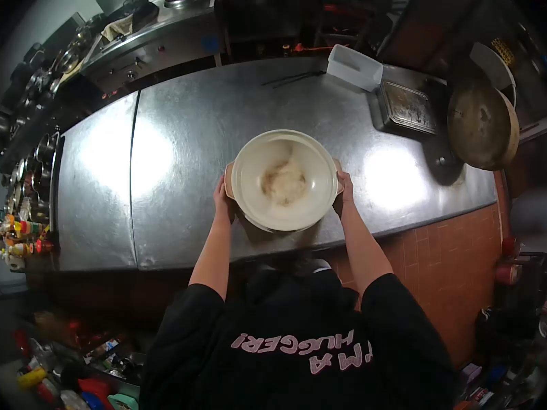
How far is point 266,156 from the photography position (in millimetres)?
573

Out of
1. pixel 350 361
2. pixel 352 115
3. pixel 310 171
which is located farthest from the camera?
pixel 352 115

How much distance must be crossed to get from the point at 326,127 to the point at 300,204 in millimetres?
341

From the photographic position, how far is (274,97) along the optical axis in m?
0.71

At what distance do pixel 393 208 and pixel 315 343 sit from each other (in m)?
0.56

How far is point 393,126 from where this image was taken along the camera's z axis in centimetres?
70.3

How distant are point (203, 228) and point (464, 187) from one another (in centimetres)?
114.9

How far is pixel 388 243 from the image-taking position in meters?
1.58

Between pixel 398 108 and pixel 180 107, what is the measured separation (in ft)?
2.78

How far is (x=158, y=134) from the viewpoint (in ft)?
2.21

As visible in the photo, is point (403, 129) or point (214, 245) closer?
point (214, 245)

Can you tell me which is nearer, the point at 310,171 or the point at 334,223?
the point at 310,171

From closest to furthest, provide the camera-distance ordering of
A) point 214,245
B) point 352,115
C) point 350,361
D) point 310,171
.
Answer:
point 350,361
point 214,245
point 310,171
point 352,115

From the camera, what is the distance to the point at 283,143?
58.2cm

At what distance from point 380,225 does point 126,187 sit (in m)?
0.93

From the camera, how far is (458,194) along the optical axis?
0.68 metres

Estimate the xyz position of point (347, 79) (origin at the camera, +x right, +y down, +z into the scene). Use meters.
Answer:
(0.313, -0.540, 0.740)

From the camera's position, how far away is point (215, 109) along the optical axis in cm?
69.0

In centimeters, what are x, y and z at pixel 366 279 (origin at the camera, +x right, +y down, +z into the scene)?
(19.0, 14.9, 37.8)

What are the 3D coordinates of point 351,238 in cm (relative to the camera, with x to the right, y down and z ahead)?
(18.9, 7.8, 47.8)

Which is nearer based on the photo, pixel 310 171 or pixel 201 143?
pixel 310 171

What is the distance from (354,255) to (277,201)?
0.851 feet

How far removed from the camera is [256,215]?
0.54m
